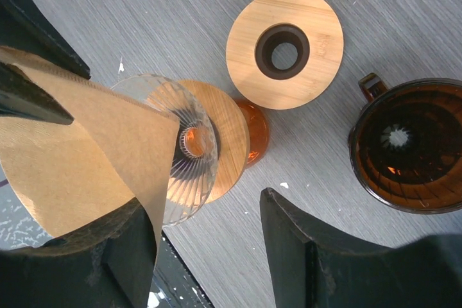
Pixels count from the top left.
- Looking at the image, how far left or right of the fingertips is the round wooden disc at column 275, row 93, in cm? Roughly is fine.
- That's 7 cm right.
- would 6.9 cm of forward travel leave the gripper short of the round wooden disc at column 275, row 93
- yes
